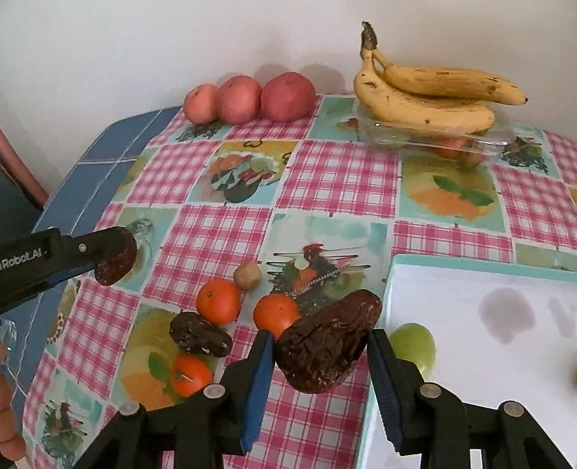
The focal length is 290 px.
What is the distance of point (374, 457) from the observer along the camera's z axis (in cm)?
15.4

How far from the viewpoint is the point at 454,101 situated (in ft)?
0.889

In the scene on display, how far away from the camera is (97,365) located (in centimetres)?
24.6

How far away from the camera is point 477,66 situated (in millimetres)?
302

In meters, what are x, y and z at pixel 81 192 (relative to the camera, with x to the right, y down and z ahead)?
(-0.414, -0.095, 0.461)

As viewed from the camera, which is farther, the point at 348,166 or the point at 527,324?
the point at 348,166

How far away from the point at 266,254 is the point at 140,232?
18.6 centimetres

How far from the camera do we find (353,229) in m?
0.269

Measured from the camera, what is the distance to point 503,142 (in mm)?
224

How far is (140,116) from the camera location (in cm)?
57.8

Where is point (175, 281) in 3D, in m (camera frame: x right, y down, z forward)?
(-0.121, 0.047, 0.285)

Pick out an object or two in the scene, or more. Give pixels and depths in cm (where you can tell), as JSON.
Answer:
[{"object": "small brown fruit", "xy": [246, 275], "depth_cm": 24.7}, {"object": "white tray", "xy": [507, 270], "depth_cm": 18.9}, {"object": "clear plastic box", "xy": [441, 141]}]

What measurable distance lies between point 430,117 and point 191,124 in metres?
0.400

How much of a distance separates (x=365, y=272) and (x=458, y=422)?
0.642ft

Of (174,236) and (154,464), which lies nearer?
(154,464)

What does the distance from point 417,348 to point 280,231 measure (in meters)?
0.172

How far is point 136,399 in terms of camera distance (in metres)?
0.218

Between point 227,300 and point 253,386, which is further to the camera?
point 227,300
